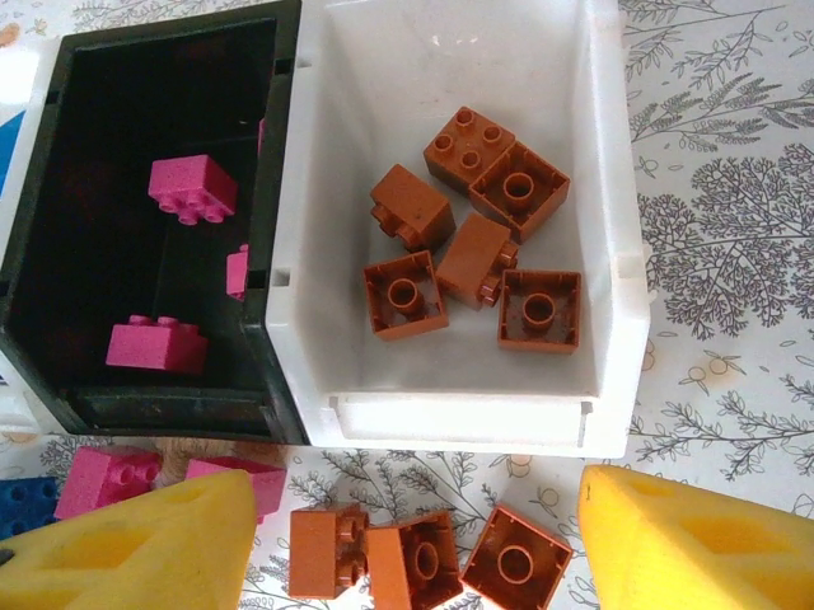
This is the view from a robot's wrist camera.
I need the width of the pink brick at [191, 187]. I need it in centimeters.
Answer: about 4.4 cm
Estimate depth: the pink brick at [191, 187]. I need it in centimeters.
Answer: about 24.5 cm
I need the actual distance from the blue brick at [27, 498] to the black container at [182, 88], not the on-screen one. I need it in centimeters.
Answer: about 21.6 cm
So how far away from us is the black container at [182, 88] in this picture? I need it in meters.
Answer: about 0.244 m
